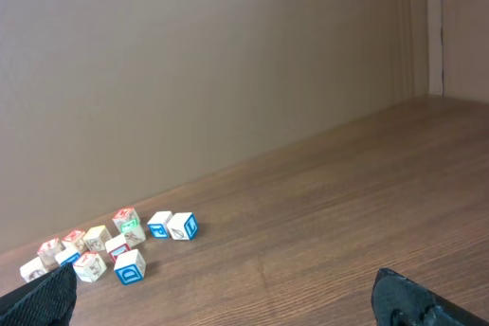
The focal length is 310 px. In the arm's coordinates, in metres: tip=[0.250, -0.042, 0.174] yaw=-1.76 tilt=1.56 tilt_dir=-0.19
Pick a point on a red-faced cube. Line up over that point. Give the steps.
Red-faced cube: at (117, 245)
Where the gripper would land: below the picture
Gap right in the picture: about -0.218 m
Gap up in the picture: about 0.289 m
Picture right, in the arm's axes = (cos(yaw), sin(yaw)) = (cos(-1.76), sin(-1.76)) = (-0.188, -0.982)
Picture up, in the arm's axes = (-sin(yaw), cos(yaw)) = (0.982, -0.188)
Move = gap right * picture right + gap up * picture up = -0.218 * (-0.188, -0.982) + 0.289 * (0.982, -0.188) = (0.325, 0.160) m
Target = tip + move = (0.250, -0.042) + (0.325, 0.160) = (0.575, 0.118) m
Length of the move = sqrt(0.325^2 + 0.160^2) = 0.362 m
Already lined up (within 0.02 m)? 0.362 >= 0.02, so no
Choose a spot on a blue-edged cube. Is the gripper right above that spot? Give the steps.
Blue-edged cube: at (129, 268)
Where the gripper would land: below the picture
Gap right in the picture: about -0.185 m
Gap up in the picture: about 0.237 m
Picture right, in the arm's axes = (cos(yaw), sin(yaw)) = (cos(-1.76), sin(-1.76)) = (-0.188, -0.982)
Picture up, in the arm's axes = (-sin(yaw), cos(yaw)) = (0.982, -0.188)
Move = gap right * picture right + gap up * picture up = -0.185 * (-0.188, -0.982) + 0.237 * (0.982, -0.188) = (0.268, 0.137) m
Target = tip + move = (0.250, -0.042) + (0.268, 0.137) = (0.518, 0.095) m
Length of the move = sqrt(0.268^2 + 0.137^2) = 0.301 m
Lined up (within 0.02 m)? 0.301 >= 0.02, so no
